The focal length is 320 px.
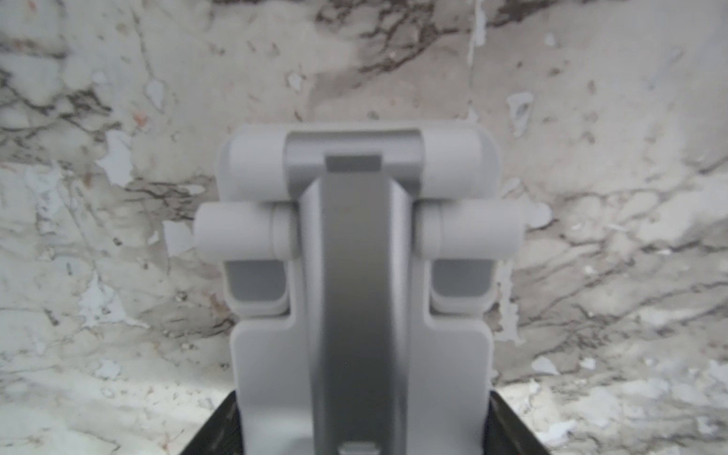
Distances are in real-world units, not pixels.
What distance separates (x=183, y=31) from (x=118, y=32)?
15 millimetres

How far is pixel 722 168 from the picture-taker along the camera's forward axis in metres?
0.084

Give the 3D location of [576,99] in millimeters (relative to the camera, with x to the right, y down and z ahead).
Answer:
(51, -29, 78)

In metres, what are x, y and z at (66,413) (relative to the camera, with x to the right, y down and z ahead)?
(-0.100, 0.058, 0.102)

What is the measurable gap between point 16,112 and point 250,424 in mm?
90

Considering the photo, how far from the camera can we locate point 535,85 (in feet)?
0.251

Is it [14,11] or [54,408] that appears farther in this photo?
[54,408]

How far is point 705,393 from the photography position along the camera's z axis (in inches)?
4.18

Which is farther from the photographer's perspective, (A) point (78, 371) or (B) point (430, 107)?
(A) point (78, 371)

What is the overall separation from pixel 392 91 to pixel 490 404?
0.077m

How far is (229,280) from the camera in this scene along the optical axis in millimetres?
70

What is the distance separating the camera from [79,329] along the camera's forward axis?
0.093 metres

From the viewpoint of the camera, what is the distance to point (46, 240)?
8.4 cm

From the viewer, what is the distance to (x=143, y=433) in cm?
10.5

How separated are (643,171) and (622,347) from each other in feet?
0.168

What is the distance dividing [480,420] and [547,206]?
5.4 cm

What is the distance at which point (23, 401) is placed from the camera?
0.100 m

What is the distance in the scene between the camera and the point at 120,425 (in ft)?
0.342

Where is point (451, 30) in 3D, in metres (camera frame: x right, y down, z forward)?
(0.020, -0.041, 0.072)

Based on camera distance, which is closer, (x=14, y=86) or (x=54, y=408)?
(x=14, y=86)

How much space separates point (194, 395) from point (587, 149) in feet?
0.437
